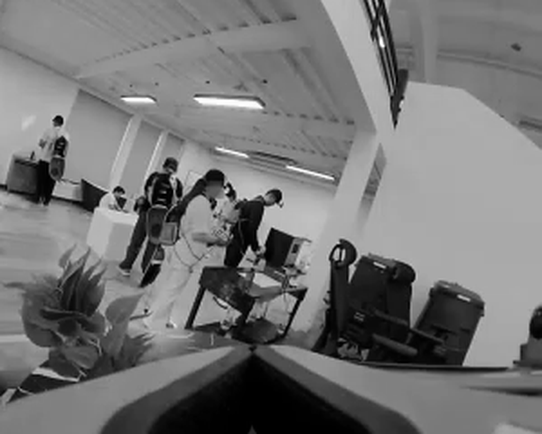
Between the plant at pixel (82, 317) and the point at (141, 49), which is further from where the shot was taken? It's the point at (141, 49).
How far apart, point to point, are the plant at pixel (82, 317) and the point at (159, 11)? About 9.8ft, straight-line.
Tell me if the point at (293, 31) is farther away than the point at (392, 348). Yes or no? Yes.
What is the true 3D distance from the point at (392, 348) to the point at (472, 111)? Looks like 12.7ft.
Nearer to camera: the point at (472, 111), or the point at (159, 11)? the point at (159, 11)
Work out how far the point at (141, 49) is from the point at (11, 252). The distance is about 10.4ft.
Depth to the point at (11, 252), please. I'd say 3.6ft.
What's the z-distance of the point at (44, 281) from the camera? I'd estimate 1.0ft.
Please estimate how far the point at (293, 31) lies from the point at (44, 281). About 7.6ft, straight-line.
